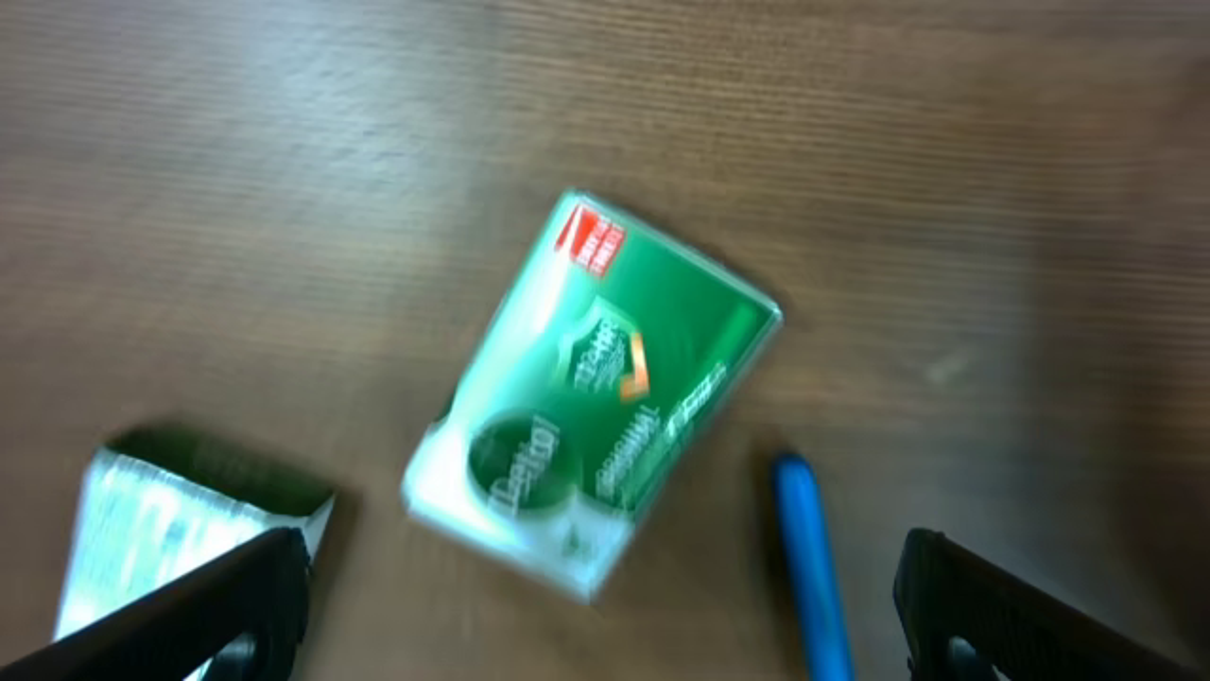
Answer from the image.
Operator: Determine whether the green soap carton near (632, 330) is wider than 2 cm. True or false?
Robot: true
